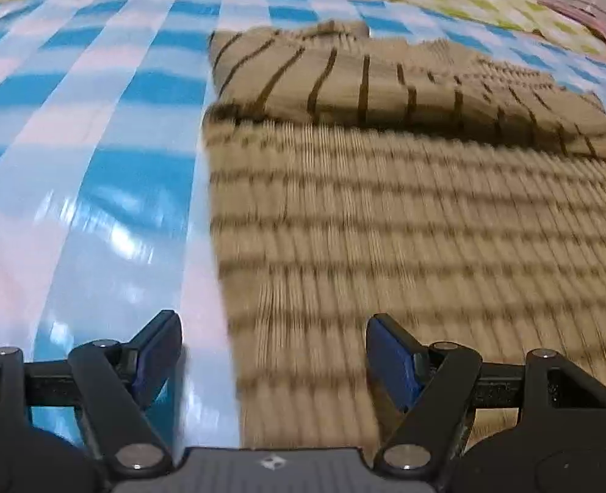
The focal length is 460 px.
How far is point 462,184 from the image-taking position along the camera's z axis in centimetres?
24.8

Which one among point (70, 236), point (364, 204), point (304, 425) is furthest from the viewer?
point (364, 204)

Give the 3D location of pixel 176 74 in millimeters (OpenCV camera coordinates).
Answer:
(-94, -129, 315)

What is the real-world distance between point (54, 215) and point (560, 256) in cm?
26.1

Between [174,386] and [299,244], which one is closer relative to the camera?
[174,386]

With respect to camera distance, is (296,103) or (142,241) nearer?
(142,241)

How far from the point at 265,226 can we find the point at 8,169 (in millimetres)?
145

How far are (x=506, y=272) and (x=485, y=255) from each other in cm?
1.4

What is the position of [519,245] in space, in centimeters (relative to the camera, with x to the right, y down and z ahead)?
(11.6, 0.1, 22.4)

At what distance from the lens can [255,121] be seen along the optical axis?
0.257 m

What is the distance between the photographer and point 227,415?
151 millimetres

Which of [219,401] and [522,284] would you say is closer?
[219,401]

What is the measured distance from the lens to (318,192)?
22.7cm

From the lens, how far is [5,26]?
377 millimetres

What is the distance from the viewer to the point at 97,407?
0.234ft

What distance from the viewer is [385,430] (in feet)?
0.486

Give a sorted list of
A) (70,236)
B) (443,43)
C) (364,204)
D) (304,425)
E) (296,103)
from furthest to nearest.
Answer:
(443,43) → (296,103) → (364,204) → (70,236) → (304,425)

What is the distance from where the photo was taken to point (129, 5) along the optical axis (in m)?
0.444

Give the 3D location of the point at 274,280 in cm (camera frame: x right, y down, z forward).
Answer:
(-1.2, 1.4, 19.0)

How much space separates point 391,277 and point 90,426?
15.2 cm

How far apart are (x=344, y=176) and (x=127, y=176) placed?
4.47 inches

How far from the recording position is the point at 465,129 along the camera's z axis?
281mm

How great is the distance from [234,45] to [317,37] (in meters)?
0.099
